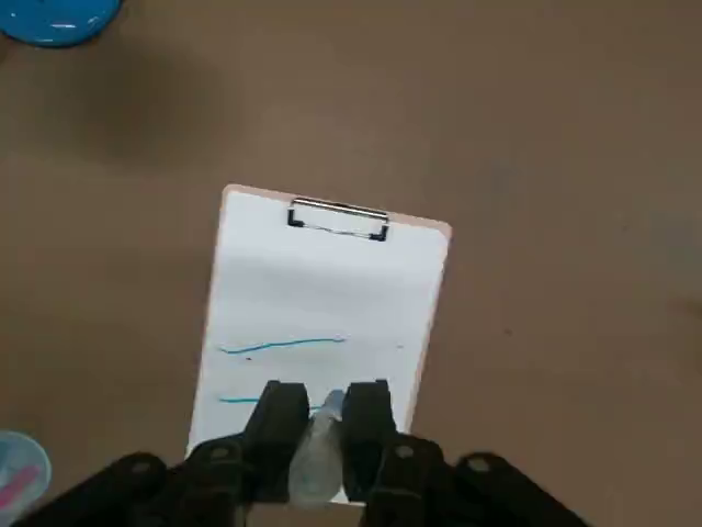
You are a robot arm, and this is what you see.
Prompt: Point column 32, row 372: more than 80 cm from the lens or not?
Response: No

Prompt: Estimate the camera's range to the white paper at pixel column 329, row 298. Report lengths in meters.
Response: About 0.414 m.

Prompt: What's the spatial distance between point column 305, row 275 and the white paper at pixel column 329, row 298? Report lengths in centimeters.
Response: Roughly 3.3 cm in a straight line.

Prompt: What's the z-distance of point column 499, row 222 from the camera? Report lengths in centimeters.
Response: Its depth is about 42.4 cm.

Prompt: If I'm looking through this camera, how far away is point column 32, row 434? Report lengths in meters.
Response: Close to 0.410 m.

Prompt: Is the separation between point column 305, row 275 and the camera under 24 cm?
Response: No

